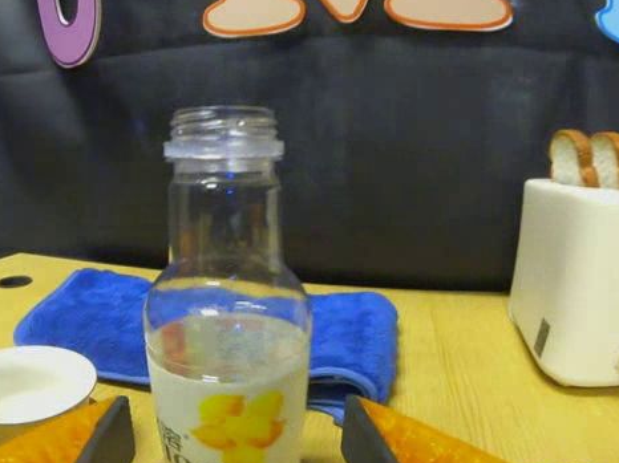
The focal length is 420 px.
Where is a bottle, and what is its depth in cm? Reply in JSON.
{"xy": [226, 312], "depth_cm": 12.8}
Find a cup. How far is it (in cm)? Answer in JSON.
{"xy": [19, 385], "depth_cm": 19.6}
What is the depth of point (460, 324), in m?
0.400
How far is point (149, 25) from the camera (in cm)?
51.7
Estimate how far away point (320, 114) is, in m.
0.484
